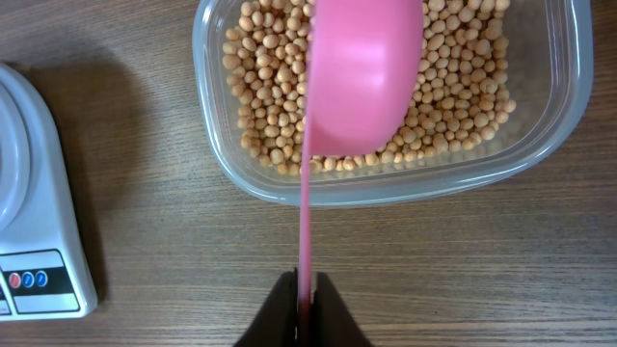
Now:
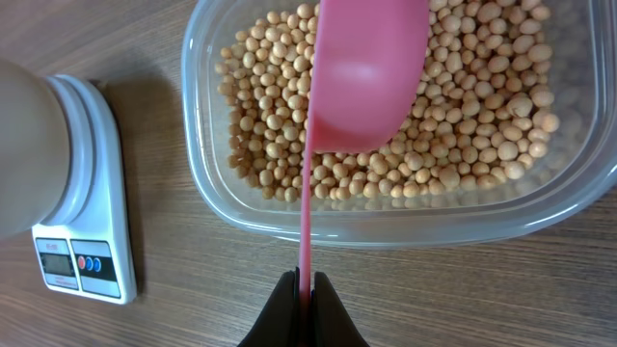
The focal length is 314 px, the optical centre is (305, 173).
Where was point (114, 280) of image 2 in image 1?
[69, 291]
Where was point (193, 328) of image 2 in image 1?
[175, 323]
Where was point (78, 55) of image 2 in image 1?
out of view
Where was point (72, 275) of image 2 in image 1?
[2, 298]
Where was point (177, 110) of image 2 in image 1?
[138, 96]
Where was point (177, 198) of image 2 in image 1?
[145, 190]
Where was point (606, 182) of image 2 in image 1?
[565, 132]
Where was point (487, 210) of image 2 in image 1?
[488, 161]
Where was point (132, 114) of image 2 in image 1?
[73, 102]
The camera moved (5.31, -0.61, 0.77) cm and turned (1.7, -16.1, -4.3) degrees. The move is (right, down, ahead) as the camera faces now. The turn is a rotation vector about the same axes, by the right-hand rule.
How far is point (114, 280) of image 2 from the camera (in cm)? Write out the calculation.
In image 1: (69, 291)
Lens distortion: small
With the camera's turn undone = (69, 291) rotated by (-1.7, 16.1, 4.3) degrees = (177, 271)
Parallax in x = 177 - 114 = 63 px
Pixels from centre = 177 - 305 = -128 px
Depth = (focal length × move right - pixels from centre × move ahead) / parallax = (314 × 5.31 - (-128) × 0.77) / 63 = (1667.34 - (-98.56)) / 63 = 1765.9 / 63 = 28.0 cm
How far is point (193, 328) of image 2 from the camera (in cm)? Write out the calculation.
In image 1: (175, 323)
Lens distortion: small
With the camera's turn undone = (175, 323) rotated by (-1.7, 16.1, 4.3) degrees = (258, 316)
Parallax in x = 258 - 193 = 65 px
Pixels from centre = 258 - 305 = -47 px
Depth = (focal length × move right - pixels from centre × move ahead) / parallax = (314 × 5.31 - (-47) × 0.77) / 65 = (1667.34 - (-36.19)) / 65 = 1703.53 / 65 = 26.2 cm
